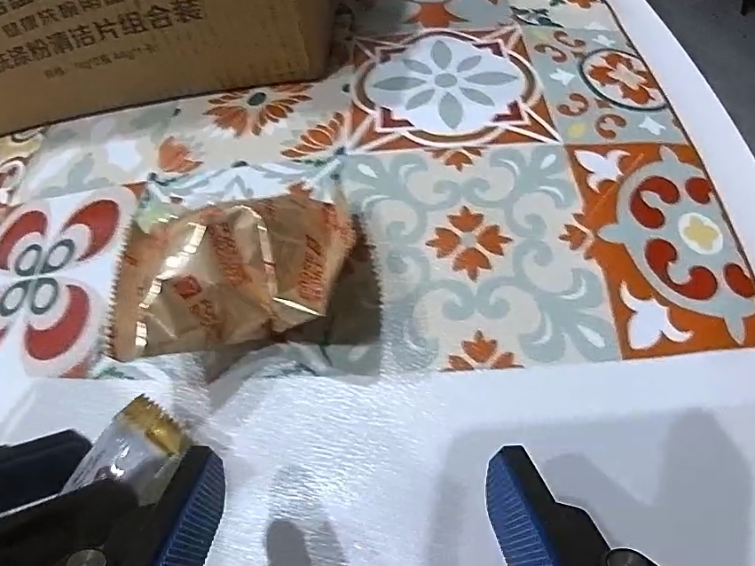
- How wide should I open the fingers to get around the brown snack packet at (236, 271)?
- 4.1cm
